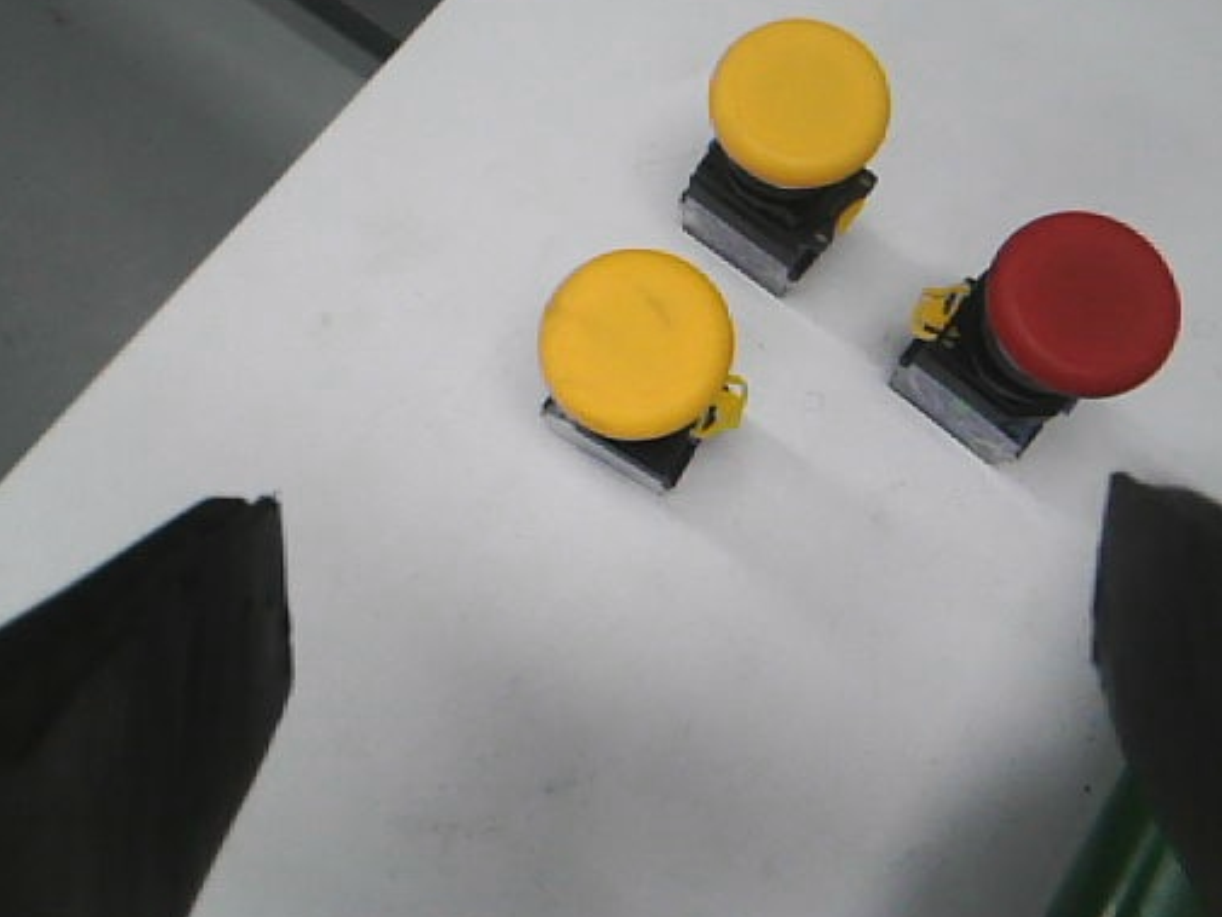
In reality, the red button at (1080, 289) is 0.038 metres wide.
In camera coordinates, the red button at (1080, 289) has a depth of 0.235 metres.
